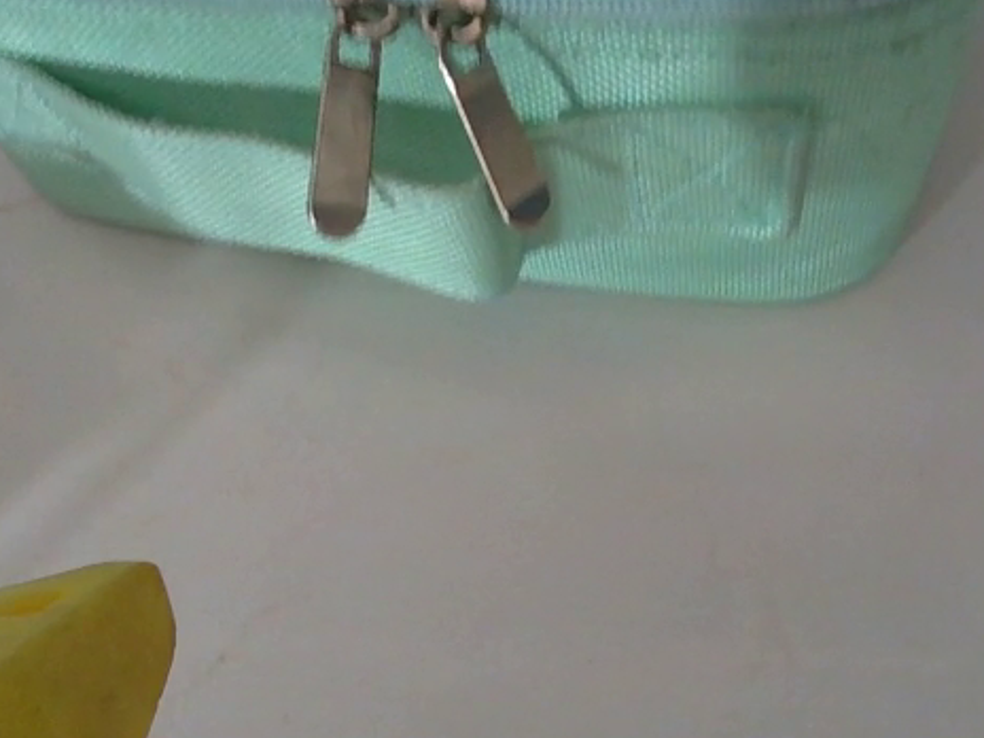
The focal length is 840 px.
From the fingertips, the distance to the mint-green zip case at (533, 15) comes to 0.09 meters.
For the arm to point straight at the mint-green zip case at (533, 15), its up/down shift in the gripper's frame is 0.05 meters up.
